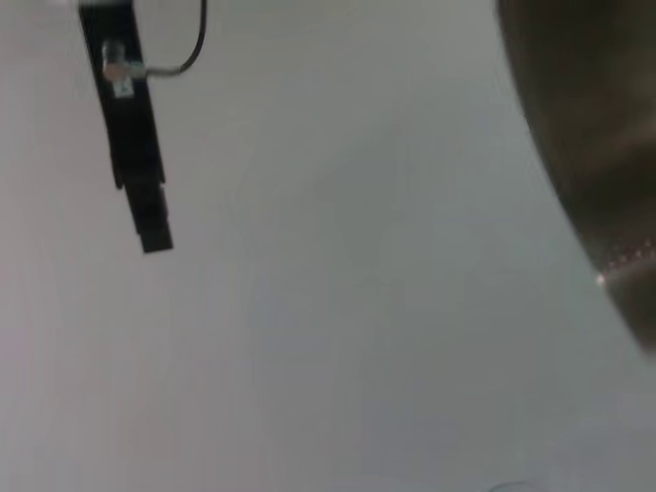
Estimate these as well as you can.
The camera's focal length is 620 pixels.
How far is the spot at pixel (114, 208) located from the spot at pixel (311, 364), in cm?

That's roughly 18.6 cm.

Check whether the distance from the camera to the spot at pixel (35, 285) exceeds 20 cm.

yes

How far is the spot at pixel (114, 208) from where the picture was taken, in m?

Estimated at 0.466 m.

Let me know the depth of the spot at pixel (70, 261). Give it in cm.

Maybe 46.3 cm.

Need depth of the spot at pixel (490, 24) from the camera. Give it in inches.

It's about 18.6 in away.

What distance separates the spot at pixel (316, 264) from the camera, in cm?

It's about 46.1 cm away.

